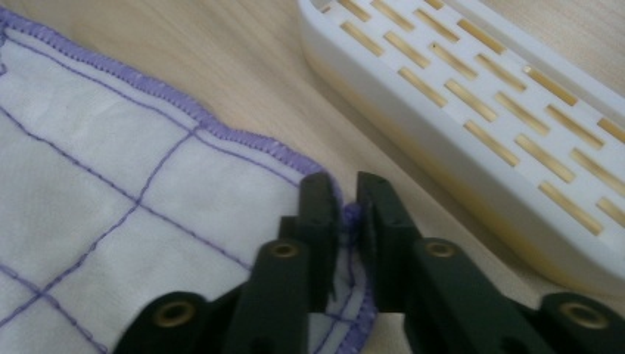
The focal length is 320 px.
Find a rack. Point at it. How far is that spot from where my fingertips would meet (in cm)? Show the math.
Where the fingertips would meet: at (336, 201), depth ≈ 11.2 cm
Rack: at (478, 126), depth ≈ 11.4 cm
Forward = object depth - fingertip depth = 11.4 - 11.2 = 0.2 cm
Right of the fingertips ≈ 5.1 cm
Down from the fingertips ≈ -2.7 cm
Total distance = √(forward² + right² + down²) = √(0.2² + 5.1² + (-2.7)²) = 5.8 cm
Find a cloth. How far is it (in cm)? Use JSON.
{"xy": [111, 199], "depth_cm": 10.3}
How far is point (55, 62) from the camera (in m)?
0.130
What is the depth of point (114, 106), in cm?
11.9
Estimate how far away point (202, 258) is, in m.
0.097
